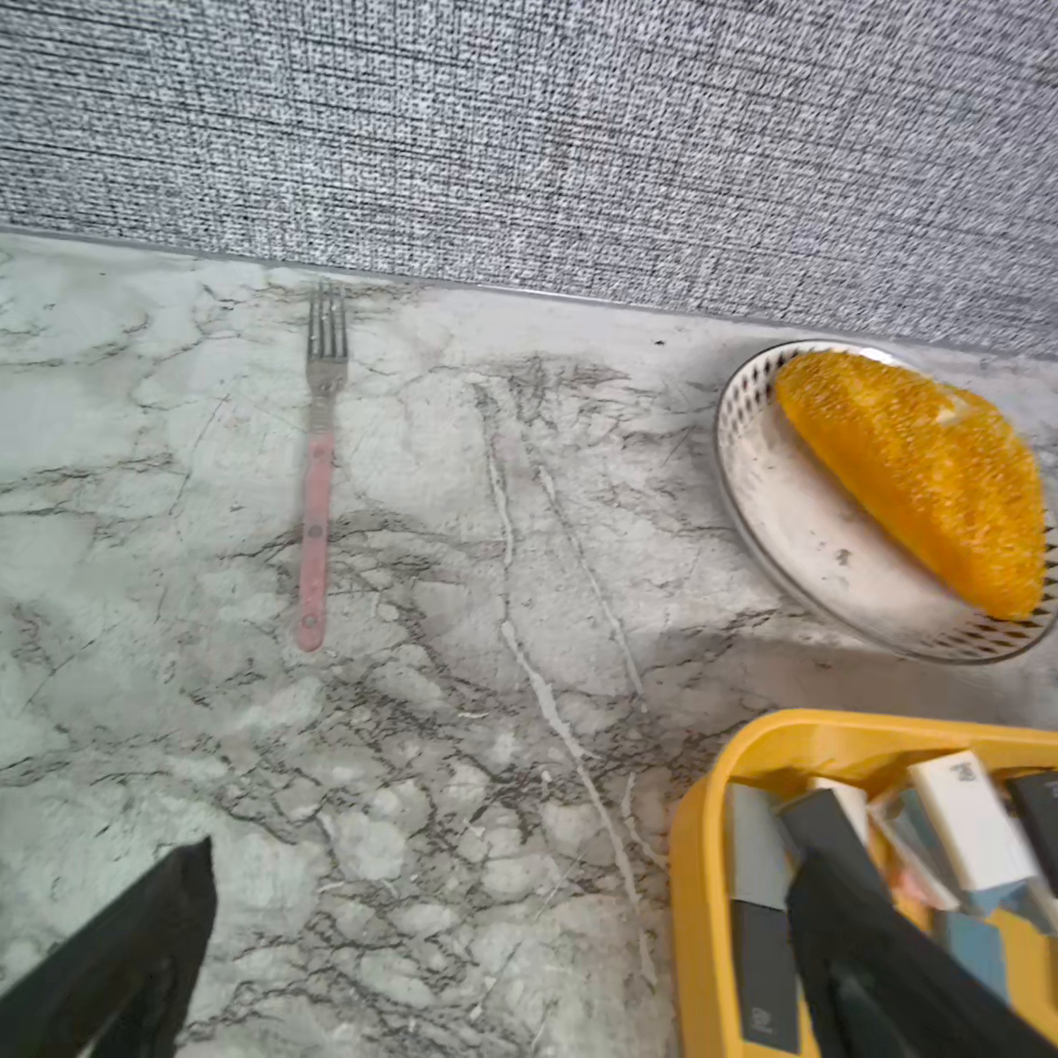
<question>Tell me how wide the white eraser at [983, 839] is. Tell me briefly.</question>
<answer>A grasp on the white eraser at [983, 839] requires a jaw opening of about 2.8 centimeters.</answer>
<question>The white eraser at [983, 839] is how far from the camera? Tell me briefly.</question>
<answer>From where the picture was taken, the white eraser at [983, 839] is about 23.1 centimeters away.</answer>
